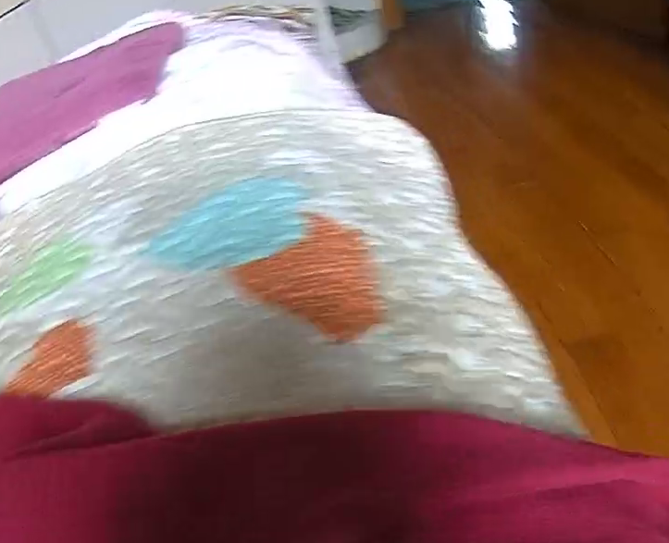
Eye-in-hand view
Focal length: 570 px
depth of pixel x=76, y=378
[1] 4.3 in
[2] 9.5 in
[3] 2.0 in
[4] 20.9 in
2
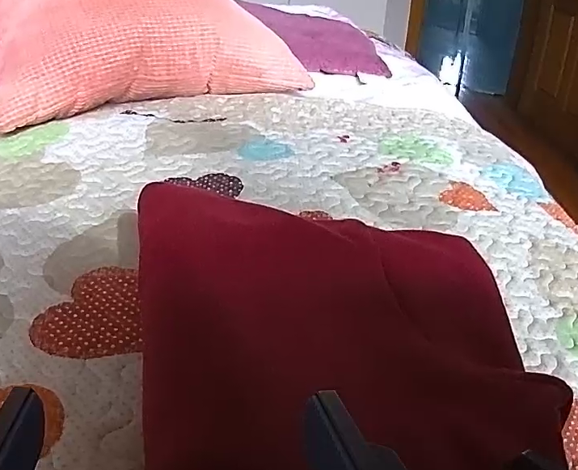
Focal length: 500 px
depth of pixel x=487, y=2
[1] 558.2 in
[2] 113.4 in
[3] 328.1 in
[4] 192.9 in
2
